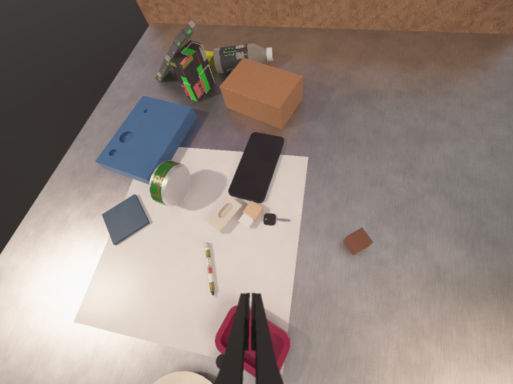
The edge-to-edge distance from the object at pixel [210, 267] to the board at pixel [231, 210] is 28 mm.
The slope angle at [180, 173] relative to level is 90°.
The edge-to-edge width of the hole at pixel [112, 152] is 18 mm.
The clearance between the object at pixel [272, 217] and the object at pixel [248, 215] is 5 mm.
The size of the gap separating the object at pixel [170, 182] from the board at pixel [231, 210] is 74 mm.
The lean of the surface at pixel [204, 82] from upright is 0°.
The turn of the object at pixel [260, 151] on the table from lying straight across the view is 71°.
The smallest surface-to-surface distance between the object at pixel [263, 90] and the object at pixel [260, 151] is 24 mm.
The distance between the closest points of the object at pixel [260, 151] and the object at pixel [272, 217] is 24 mm.
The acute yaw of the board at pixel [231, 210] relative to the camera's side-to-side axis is 50°.
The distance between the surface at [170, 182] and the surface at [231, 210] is 120 mm.
